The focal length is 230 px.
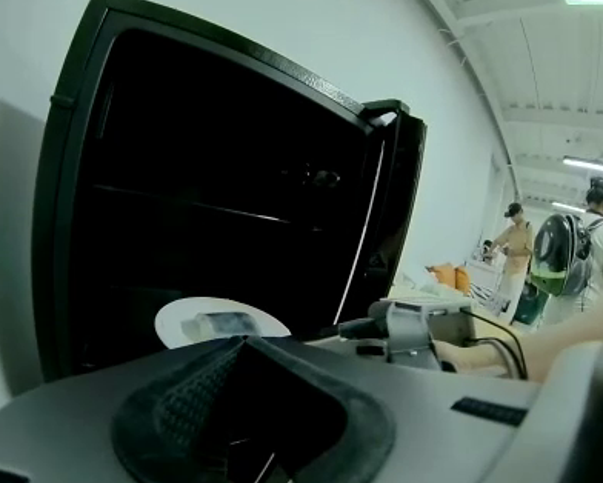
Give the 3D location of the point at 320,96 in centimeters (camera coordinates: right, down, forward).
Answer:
(2.9, -16.6, 24.5)

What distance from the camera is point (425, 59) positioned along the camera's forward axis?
140.2 cm

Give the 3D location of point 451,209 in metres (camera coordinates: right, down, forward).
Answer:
(1.466, -0.278, 2.171)

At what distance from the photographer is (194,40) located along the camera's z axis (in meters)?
0.149

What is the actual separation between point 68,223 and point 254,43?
0.242 m

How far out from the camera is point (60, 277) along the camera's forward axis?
0.129m

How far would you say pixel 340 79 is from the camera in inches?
37.71

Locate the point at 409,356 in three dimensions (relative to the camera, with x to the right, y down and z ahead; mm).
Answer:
(79, 80, 157)

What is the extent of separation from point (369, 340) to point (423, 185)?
177.6 centimetres

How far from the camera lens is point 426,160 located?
163.3cm

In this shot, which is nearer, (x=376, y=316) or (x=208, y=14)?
(x=376, y=316)

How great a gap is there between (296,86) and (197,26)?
4.61 inches

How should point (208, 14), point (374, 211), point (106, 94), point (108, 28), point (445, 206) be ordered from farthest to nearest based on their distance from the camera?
point (445, 206), point (208, 14), point (374, 211), point (106, 94), point (108, 28)

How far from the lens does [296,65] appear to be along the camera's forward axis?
21.6 centimetres

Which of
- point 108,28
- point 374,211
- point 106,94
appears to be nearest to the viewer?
point 108,28

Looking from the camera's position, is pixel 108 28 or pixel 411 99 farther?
pixel 411 99

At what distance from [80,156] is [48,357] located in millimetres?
204

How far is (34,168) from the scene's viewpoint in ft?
0.660

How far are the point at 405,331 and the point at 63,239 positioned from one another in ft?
0.904

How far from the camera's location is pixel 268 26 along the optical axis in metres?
0.681

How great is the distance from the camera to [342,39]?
91.0cm

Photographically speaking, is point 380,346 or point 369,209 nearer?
point 380,346

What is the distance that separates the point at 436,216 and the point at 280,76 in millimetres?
2097
